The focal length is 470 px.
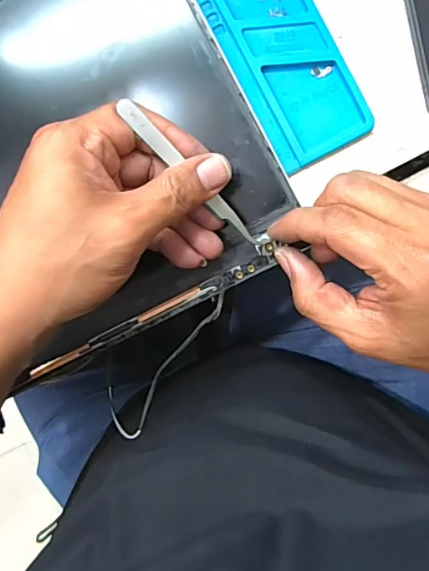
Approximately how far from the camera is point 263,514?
0.836 ft

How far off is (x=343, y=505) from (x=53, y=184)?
209 mm

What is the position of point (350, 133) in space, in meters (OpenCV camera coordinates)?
(0.081, -0.091, 0.268)

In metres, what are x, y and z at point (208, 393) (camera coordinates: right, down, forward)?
(-0.004, 0.075, 0.340)

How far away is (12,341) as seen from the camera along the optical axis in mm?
222

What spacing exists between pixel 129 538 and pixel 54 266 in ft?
0.501

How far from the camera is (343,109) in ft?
0.876

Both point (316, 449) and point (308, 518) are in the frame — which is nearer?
point (308, 518)

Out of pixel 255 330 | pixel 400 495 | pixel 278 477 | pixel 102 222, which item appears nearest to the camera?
pixel 102 222

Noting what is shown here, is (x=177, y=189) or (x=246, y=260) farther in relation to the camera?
(x=246, y=260)

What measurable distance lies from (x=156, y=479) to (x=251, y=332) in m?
0.263

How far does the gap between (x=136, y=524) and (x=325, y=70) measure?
0.907 feet

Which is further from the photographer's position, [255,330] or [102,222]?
[255,330]

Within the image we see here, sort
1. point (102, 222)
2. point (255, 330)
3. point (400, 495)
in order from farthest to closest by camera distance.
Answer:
point (255, 330) → point (400, 495) → point (102, 222)

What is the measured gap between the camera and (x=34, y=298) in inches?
8.39

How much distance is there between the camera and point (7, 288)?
8.36 inches

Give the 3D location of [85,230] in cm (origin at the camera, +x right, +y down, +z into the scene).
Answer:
(-5.8, -2.5, 21.0)

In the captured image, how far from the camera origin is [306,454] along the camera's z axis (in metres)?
0.270

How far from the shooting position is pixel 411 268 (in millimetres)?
209

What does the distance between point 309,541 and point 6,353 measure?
16.8cm

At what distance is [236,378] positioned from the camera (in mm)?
357

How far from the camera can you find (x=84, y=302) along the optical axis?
0.736 ft

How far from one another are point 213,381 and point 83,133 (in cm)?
20.8
